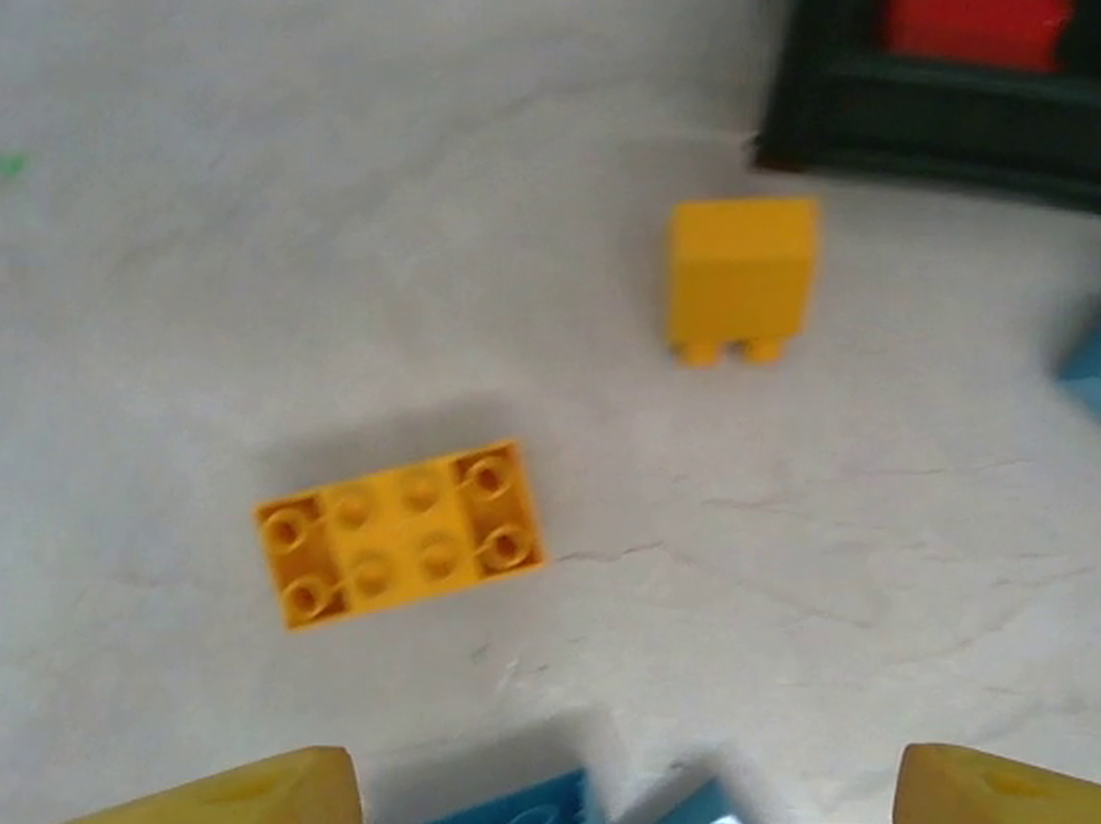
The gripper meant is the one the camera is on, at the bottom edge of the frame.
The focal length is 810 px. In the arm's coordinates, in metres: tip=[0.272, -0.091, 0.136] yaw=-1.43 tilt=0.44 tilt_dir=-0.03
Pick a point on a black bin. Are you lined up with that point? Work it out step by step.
Black bin: at (1004, 131)
Spot straight below the gripper: (584, 607)
Gap right in the image ≈ 0.088 m
Gap up in the image ≈ 0.107 m
Image right, in the arm's axes = (cos(yaw), sin(yaw)) = (cos(-1.43), sin(-1.43)) = (0.140, -0.990)
Image up, in the arm's axes = (-sin(yaw), cos(yaw)) = (0.990, 0.140)
Move = gap right · image right + gap up · image up = 0.088 · (0.140, -0.990) + 0.107 · (0.990, 0.140) = (0.118, -0.072) m
Goal = tip + move = (0.272, -0.091) + (0.118, -0.072) = (0.390, -0.163) m
Distance to move = √(0.118² + (-0.072)²) = 0.138 m
Lined up (within 0.02 m)? 0.138 ≥ 0.02, so no
